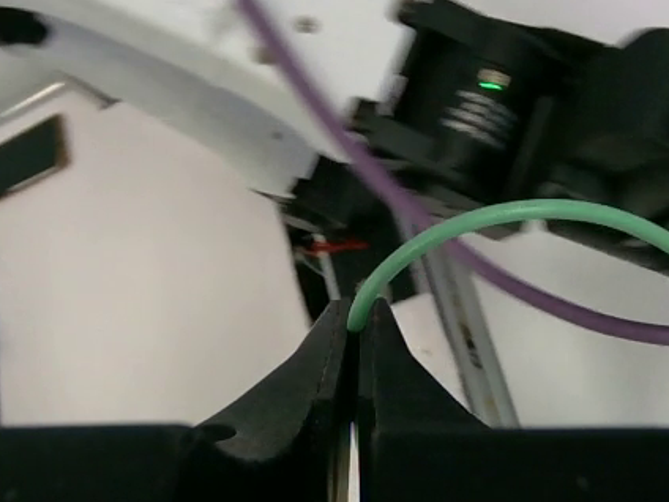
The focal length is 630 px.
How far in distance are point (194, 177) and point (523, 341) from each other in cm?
37.9

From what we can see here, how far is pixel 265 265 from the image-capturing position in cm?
61.2

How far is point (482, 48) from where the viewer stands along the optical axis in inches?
8.93

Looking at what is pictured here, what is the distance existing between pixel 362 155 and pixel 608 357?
0.33 m

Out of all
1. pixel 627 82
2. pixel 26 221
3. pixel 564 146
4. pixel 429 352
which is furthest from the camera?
pixel 26 221

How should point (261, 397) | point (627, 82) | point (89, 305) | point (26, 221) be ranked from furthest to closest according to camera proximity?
point (26, 221), point (89, 305), point (627, 82), point (261, 397)

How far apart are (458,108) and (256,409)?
17.1 centimetres

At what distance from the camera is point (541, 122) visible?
232 millimetres

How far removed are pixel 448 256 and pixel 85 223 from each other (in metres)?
0.42

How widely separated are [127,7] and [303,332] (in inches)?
15.60

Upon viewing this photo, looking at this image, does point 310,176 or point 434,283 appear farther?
point 434,283

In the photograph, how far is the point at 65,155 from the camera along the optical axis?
29.67 inches

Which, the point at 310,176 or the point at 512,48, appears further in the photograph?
the point at 310,176

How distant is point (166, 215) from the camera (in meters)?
0.68

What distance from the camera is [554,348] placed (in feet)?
1.58

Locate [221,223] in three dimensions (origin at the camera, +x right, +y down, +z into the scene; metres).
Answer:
(-0.114, -0.029, 0.645)

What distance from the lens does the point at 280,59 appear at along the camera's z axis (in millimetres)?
220

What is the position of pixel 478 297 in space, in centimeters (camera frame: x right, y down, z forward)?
(12.2, 3.9, 51.7)

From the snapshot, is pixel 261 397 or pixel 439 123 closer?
pixel 261 397

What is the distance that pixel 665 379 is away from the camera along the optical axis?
44.5 centimetres

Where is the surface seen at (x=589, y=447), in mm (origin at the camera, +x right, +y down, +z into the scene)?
(13, 10, 32)

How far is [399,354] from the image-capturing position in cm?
10.3

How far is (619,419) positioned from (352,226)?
271mm
